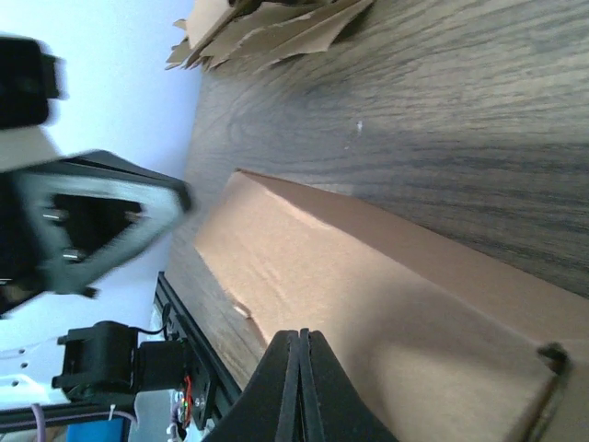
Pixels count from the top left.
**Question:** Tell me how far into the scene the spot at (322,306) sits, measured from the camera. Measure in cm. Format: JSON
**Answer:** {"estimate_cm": 12.0}

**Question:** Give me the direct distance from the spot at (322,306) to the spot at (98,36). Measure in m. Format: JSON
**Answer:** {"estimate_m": 0.733}

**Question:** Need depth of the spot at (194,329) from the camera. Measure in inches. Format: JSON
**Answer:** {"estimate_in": 20.3}

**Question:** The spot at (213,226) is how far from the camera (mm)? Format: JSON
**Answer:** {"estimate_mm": 187}

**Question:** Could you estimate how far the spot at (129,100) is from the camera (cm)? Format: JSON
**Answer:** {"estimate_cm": 68.3}

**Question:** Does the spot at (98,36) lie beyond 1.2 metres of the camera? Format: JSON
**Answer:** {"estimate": false}

